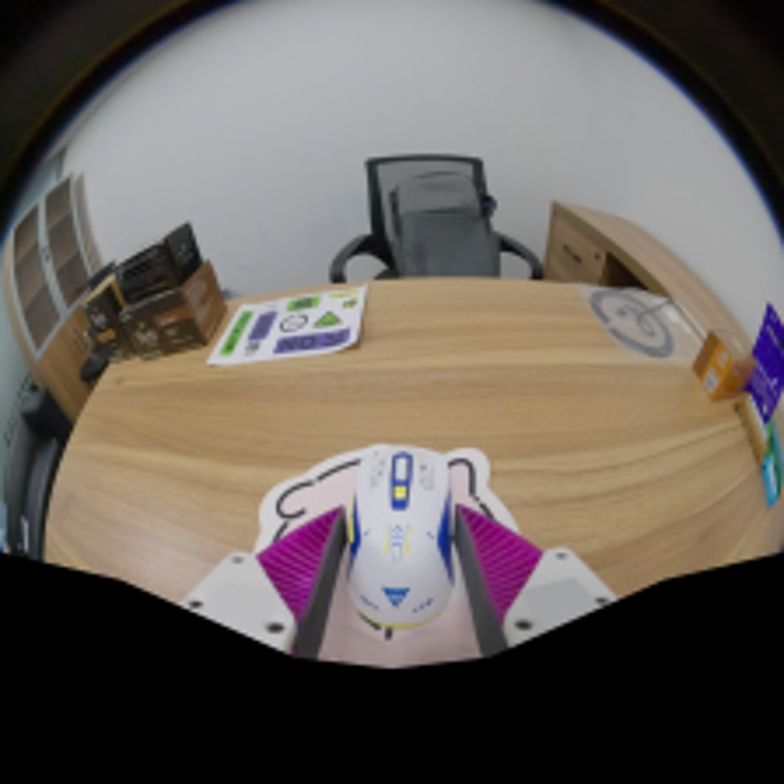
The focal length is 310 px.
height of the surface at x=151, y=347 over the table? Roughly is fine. 24 mm
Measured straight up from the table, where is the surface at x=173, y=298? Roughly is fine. 86 mm
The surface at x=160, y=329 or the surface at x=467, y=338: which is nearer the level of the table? the surface at x=467, y=338
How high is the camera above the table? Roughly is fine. 210 mm
